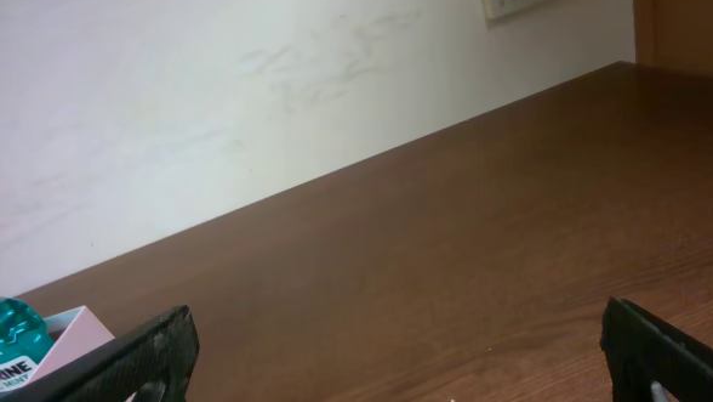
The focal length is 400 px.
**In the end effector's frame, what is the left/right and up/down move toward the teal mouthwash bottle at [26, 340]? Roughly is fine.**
Left by 25 cm, down by 14 cm

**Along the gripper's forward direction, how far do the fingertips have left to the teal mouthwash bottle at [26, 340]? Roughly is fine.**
13 cm

